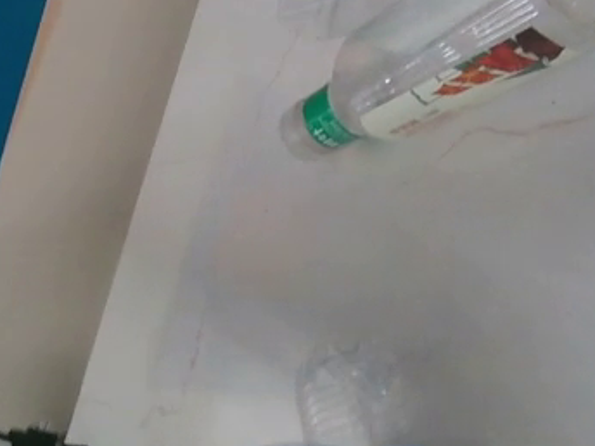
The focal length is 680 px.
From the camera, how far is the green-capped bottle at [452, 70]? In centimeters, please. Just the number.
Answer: 33.6
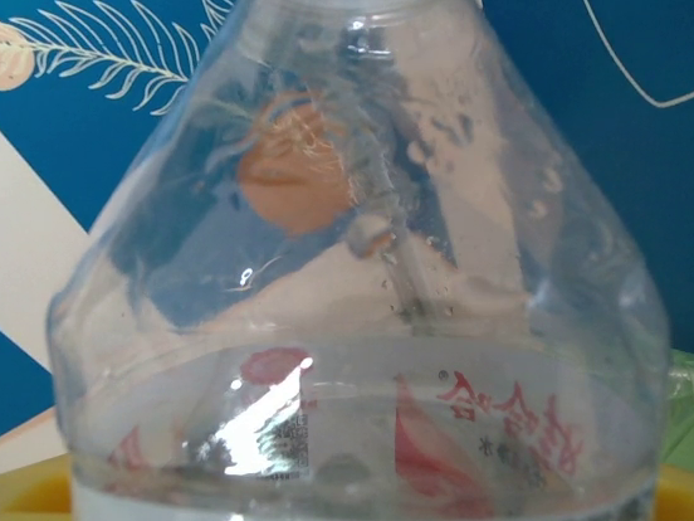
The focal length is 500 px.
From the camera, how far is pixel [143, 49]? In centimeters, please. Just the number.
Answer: 41.1
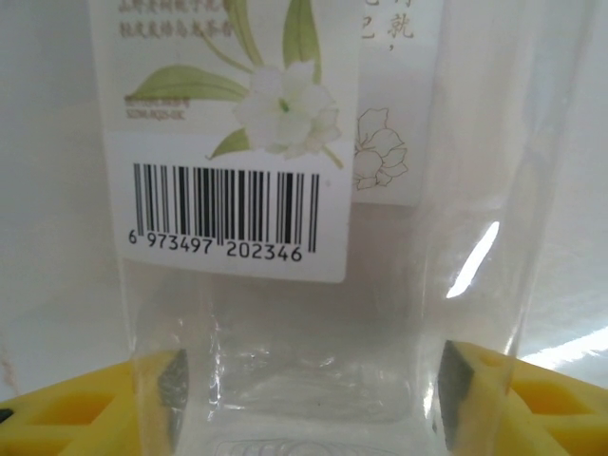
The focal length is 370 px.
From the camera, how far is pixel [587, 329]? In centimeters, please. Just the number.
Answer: 10.5
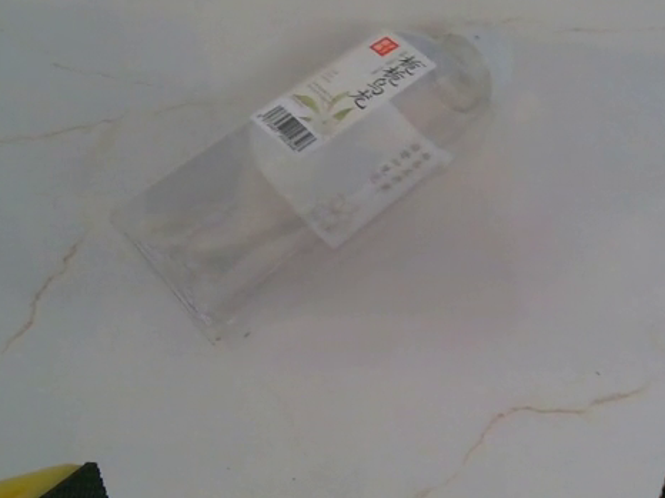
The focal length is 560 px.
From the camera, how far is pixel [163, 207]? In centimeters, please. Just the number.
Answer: 27.8
